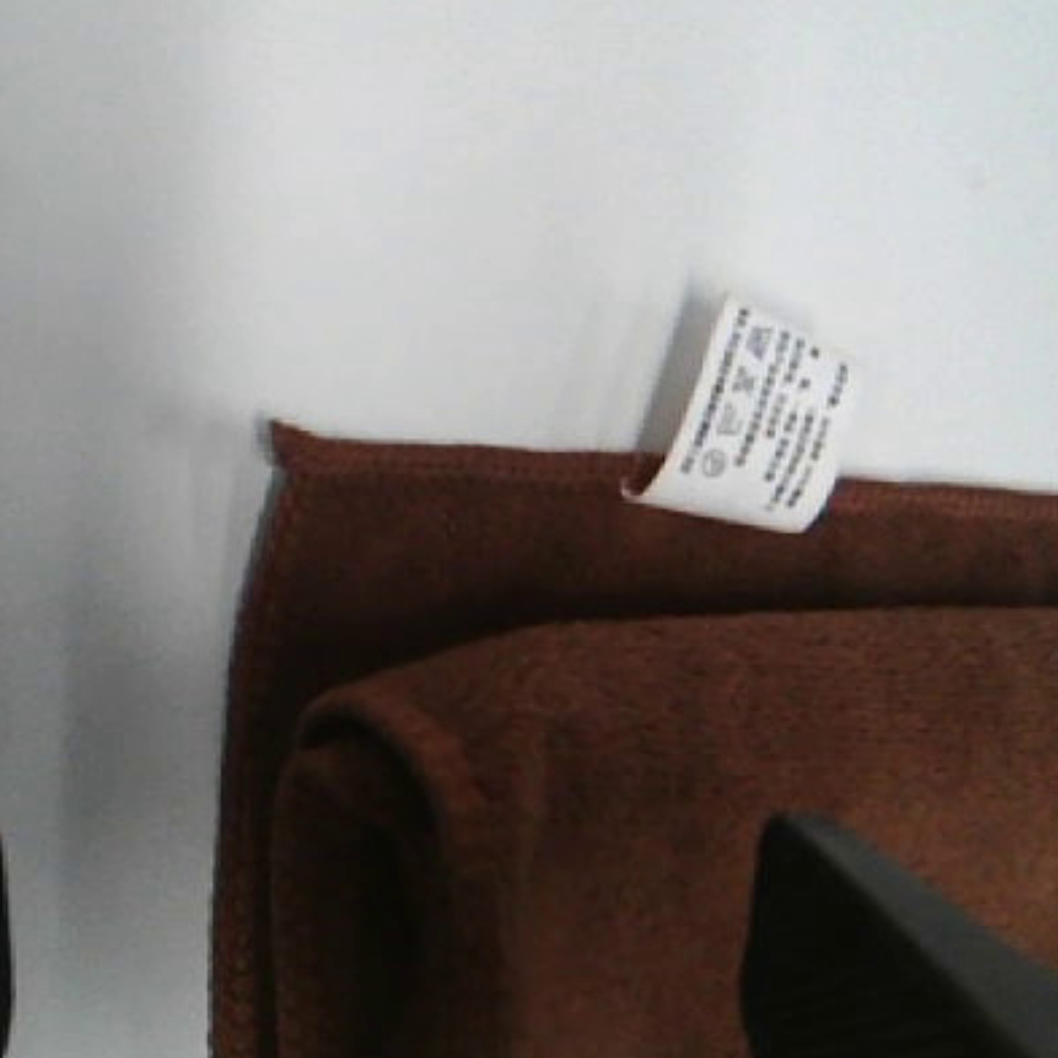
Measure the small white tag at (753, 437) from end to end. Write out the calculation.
Real span ≈ 2.9 cm
Edge pixels: (713, 518), (808, 331)
Span in pixels = √((808 − 713)² + (518 − 331)²) = 210 px
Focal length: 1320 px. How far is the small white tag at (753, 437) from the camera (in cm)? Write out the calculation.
Distance = focal length × real span ÷ span in pixels = 1320 × 2.9 ÷ 210 = 18.2 cm
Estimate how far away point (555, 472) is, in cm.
18.0
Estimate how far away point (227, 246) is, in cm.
16.0
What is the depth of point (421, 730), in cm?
13.5
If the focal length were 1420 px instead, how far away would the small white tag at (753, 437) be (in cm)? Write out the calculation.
Distance = focal length × real span ÷ span in pixels = 1420 × 2.9 ÷ 210 = 19.6 cm
